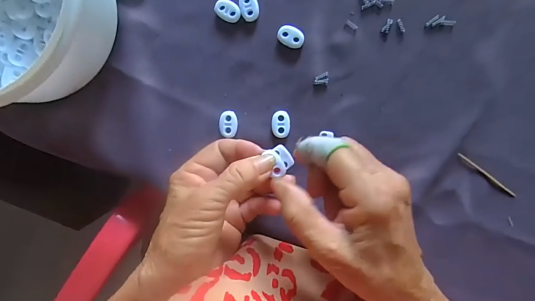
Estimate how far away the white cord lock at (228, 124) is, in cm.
26.4
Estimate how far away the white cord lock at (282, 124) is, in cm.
26.3
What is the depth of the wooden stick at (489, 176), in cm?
25.3
